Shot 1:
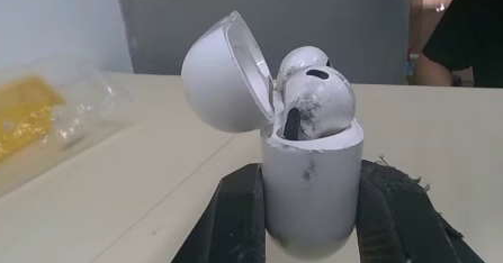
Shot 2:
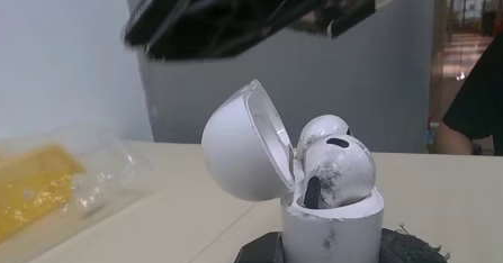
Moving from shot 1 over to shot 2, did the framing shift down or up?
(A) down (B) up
(B)
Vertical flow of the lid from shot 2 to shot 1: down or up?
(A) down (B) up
(B)
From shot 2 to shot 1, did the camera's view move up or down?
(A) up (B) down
(B)
